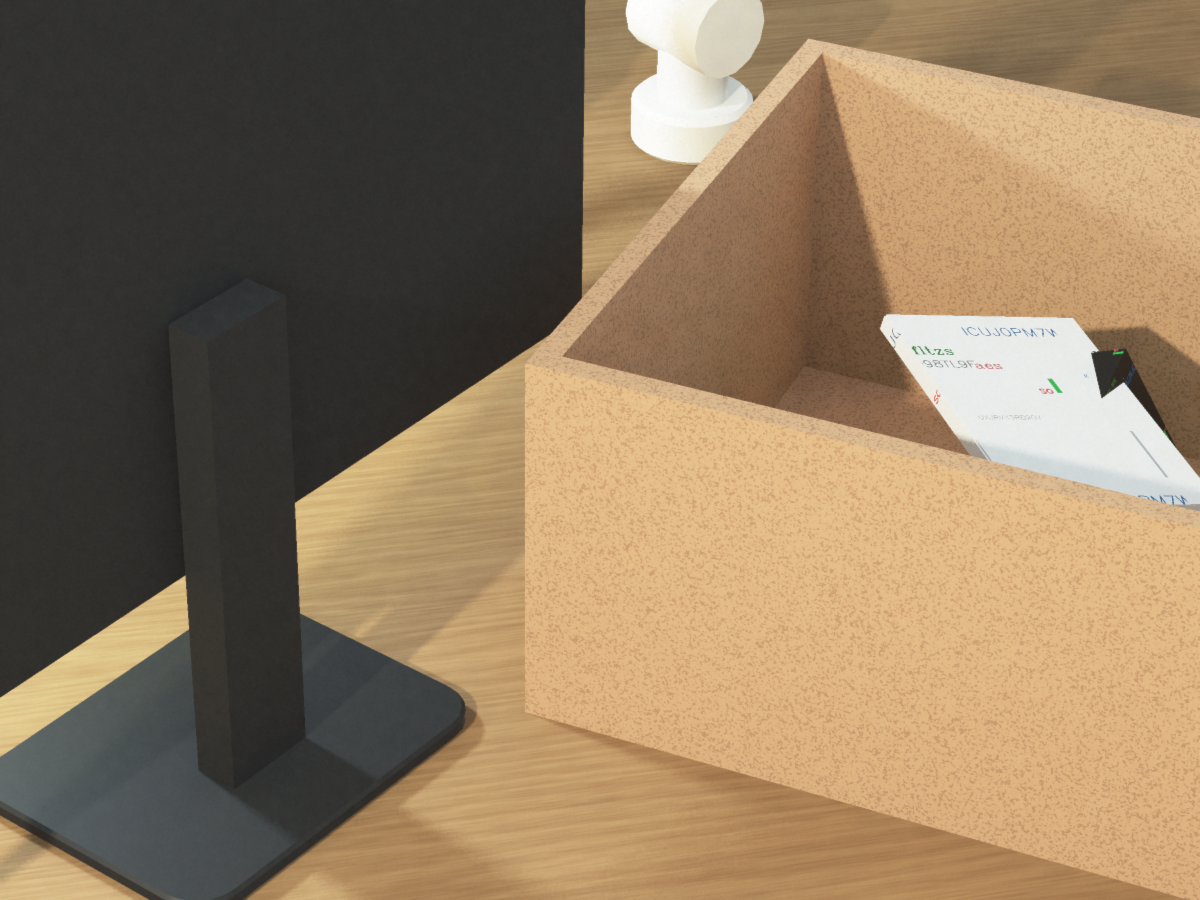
how far away is pixel column 531, row 195 from the book located at column 1040, row 403
[m] Round it. Tell me briefly.
=> It's about 0.3m.
I want to know how far pixel column 723, row 765 is from the camera. [m] Round it. Tell me briefly.
=> I'd say 1.8m.
Give me the range from the camera to pixel column 531, row 195. [m] Round it. Tell me briefly.
=> 1.8m from the camera.
Tell me the distance between the camera and the book located at column 1040, row 403. [m] Round it. Answer in a sentence.
=> The camera is 1.8m from the book located at column 1040, row 403.
Is pixel column 902, row 277 further back in the scene than pixel column 103, row 735? Reply YES or NO.
=> YES
Let me know the depth of pixel column 299, row 895. [m] Round it. Tell me briefly.
=> Pixel column 299, row 895 sits about 1.7m away.
Does the gap between the lens and pixel column 625, row 747 exceed 1m? Reply YES or NO.
=> YES
What is the distance between pixel column 299, row 895 and pixel column 902, row 277, measured point to point? [m] Round it. Tell me briefly.
=> About 0.6m apart.
